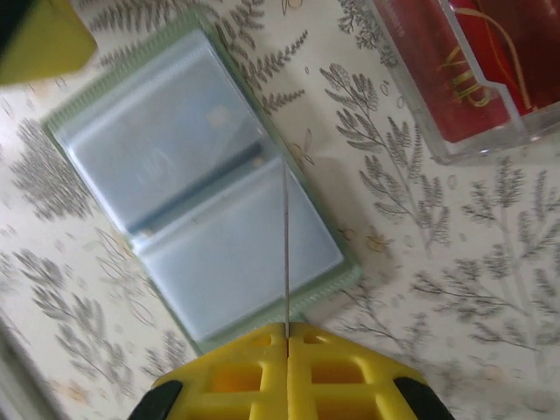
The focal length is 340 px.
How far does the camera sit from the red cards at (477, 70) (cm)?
From the viewpoint of this photo, the red cards at (477, 70) is 12.9 centimeters away.
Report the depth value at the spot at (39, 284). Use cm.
The spot at (39, 284) is at a depth of 20.1 centimeters.
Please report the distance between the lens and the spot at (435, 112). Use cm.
From the viewpoint of this photo, the spot at (435, 112) is 15.8 centimeters away.
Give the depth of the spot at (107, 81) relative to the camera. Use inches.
In this image, the depth of the spot at (107, 81) is roughly 7.1 inches.
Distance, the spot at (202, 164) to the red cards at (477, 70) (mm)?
The direct distance between the spot at (202, 164) and the red cards at (477, 70) works out to 126 millimeters.
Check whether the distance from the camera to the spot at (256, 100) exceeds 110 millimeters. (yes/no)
Yes
